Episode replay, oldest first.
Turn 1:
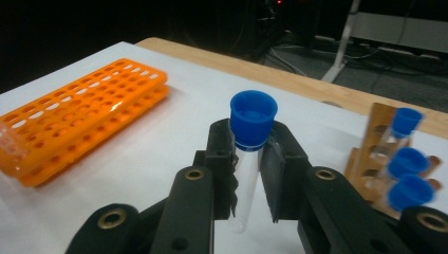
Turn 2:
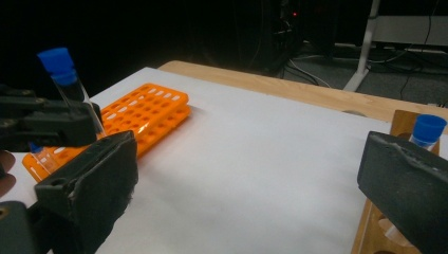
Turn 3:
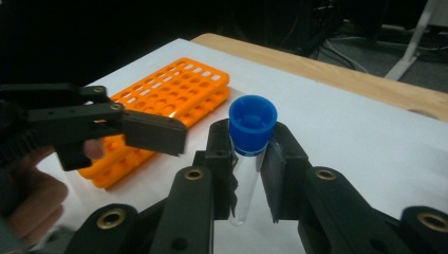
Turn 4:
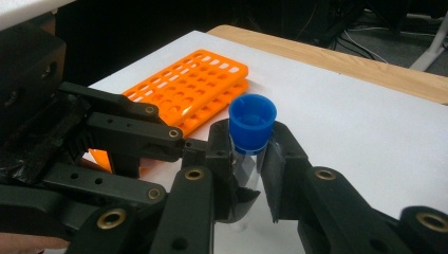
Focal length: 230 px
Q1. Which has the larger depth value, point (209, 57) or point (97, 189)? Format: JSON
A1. {"answer": "point (209, 57)"}

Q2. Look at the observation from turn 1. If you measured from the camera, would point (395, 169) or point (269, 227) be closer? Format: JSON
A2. {"answer": "point (395, 169)"}

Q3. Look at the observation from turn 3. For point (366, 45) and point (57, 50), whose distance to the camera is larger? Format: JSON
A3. {"answer": "point (366, 45)"}

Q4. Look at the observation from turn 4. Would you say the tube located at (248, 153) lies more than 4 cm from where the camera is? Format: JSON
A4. {"answer": true}

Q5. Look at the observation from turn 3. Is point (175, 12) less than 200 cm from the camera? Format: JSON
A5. {"answer": true}

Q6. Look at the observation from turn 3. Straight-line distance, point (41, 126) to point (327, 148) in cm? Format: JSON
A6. {"answer_cm": 28.5}

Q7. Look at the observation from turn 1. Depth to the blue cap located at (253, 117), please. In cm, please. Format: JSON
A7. {"answer_cm": 7.4}

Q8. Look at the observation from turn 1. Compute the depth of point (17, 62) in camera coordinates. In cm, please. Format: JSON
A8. {"answer_cm": 88.0}

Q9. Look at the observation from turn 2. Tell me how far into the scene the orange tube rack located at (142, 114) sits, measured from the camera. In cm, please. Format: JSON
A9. {"answer_cm": 37.8}

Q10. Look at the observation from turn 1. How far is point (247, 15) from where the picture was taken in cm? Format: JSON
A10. {"answer_cm": 147.0}

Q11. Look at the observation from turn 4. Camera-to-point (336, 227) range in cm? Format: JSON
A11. {"answer_cm": 4.7}

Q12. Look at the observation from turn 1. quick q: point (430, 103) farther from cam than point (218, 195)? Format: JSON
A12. {"answer": true}

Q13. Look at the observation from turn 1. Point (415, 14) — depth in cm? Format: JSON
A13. {"answer_cm": 143.8}

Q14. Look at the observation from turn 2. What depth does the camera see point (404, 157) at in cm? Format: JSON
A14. {"answer_cm": 6.7}

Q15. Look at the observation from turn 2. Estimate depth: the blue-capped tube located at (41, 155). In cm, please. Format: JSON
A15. {"answer_cm": 26.0}

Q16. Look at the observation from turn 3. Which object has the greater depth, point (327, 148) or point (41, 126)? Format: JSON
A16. {"answer": "point (327, 148)"}

